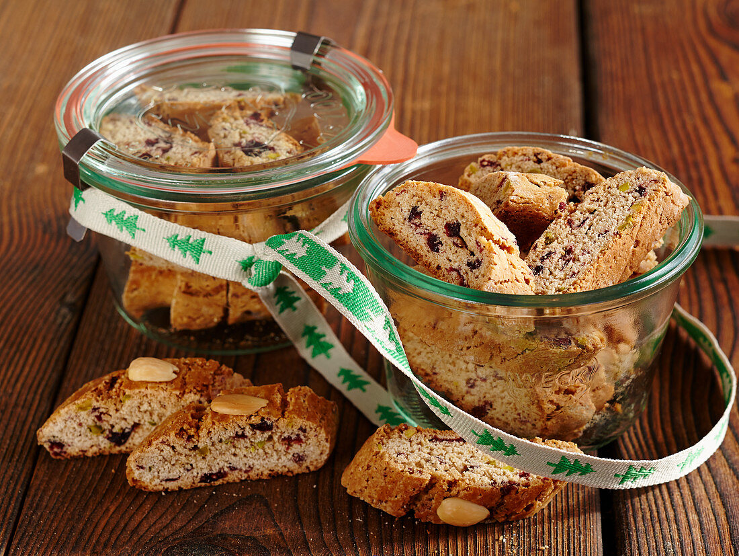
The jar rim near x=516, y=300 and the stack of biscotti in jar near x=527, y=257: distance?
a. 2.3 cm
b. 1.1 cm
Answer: a. 2.3 cm
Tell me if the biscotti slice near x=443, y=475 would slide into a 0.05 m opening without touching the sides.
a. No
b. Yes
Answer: b. Yes
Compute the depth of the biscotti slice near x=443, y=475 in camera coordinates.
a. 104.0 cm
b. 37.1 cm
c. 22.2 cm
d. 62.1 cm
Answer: b. 37.1 cm
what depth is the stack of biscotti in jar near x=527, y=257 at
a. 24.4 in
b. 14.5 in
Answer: b. 14.5 in
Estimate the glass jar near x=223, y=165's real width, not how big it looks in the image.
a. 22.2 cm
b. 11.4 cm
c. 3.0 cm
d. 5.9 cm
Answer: b. 11.4 cm
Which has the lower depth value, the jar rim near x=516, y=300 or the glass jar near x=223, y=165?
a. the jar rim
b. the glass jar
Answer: a. the jar rim
